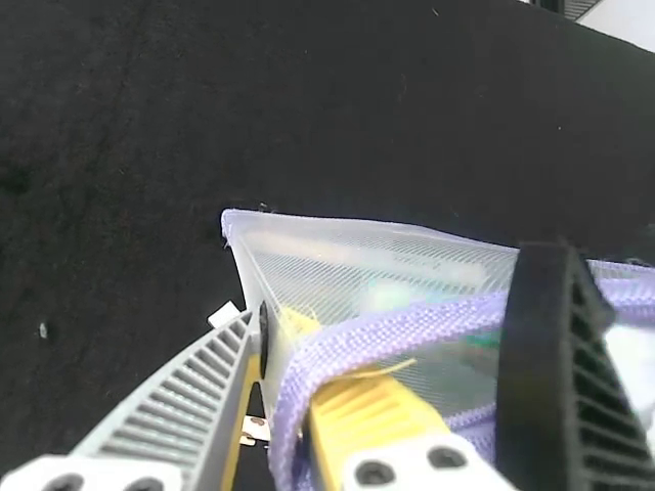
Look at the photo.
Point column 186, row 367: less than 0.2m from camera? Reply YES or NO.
YES
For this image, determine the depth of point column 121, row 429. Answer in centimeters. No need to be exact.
It's 8cm away.
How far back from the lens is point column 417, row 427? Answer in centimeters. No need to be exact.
Looks like 9cm.
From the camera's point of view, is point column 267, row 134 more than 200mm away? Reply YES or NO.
YES
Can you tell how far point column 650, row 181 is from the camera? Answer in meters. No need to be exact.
I'd say 0.36m.
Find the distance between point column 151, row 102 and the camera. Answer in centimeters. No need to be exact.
Looks like 29cm.
